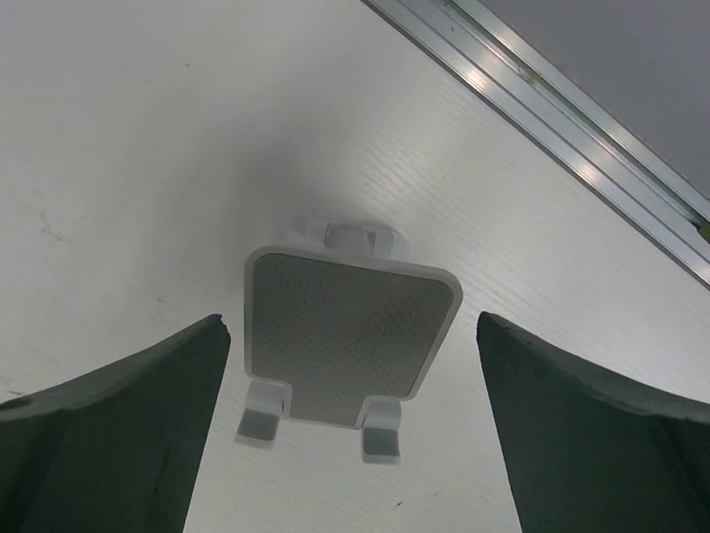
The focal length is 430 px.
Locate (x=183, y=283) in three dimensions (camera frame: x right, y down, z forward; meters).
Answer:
(-0.097, 0.006, 0.243)

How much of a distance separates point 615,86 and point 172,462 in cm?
26.9

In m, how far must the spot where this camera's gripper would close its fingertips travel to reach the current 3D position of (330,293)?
0.024

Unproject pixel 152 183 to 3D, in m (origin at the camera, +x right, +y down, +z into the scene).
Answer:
(-0.109, -0.048, 0.231)

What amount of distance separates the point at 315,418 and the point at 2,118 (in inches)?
8.75

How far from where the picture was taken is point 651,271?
25.1 cm

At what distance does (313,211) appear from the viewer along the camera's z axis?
0.772 ft

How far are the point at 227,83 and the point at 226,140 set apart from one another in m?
0.028

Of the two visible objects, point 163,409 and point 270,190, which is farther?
point 270,190

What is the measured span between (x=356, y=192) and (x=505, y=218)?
0.084m

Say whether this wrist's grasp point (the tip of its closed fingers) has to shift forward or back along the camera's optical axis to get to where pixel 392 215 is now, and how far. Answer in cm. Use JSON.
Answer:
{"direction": "forward", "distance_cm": 8.9}

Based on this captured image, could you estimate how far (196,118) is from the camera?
22.4 cm

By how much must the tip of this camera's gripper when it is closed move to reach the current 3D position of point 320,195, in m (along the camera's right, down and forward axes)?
(-0.018, -0.059, 0.085)

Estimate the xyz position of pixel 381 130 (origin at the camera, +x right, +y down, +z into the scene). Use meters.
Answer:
(0.013, -0.075, 0.228)

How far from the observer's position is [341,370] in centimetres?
15.1

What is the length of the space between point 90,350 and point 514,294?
9.80 inches

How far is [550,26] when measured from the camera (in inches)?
8.84

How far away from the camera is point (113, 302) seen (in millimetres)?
244

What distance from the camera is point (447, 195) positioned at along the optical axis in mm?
237

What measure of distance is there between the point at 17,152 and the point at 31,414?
0.726 feet

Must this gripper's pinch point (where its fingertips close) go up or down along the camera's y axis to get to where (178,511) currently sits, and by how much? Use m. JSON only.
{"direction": "down", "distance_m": 0.043}

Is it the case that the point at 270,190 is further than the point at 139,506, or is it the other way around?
the point at 270,190

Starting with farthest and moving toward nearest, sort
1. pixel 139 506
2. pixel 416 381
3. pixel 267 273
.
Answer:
1. pixel 416 381
2. pixel 267 273
3. pixel 139 506

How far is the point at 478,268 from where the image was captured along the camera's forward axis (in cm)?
24.6

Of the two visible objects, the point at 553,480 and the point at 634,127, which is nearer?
the point at 553,480

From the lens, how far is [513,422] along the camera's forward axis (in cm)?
11.7

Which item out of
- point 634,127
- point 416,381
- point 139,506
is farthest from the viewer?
point 634,127
